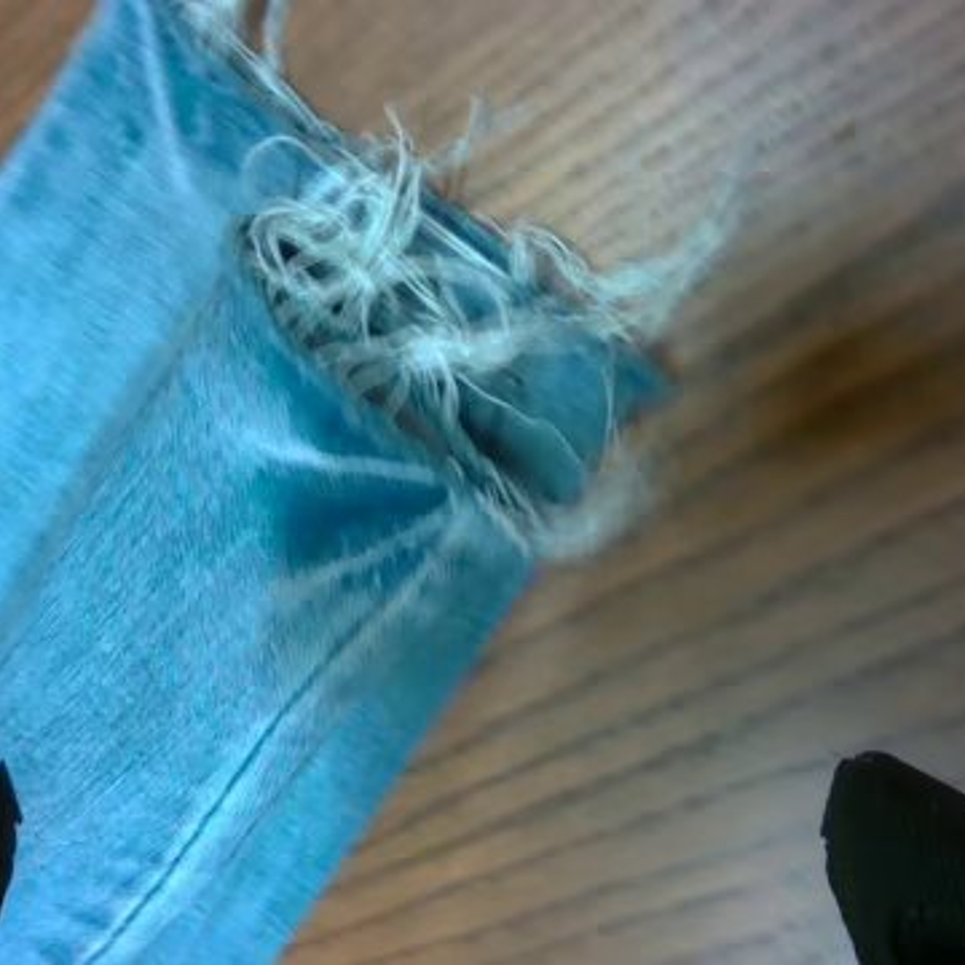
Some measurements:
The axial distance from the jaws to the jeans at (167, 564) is 0.088 meters.
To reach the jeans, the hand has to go left.
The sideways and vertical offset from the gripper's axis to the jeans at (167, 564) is 0.054 meters to the left and 0.022 meters down.
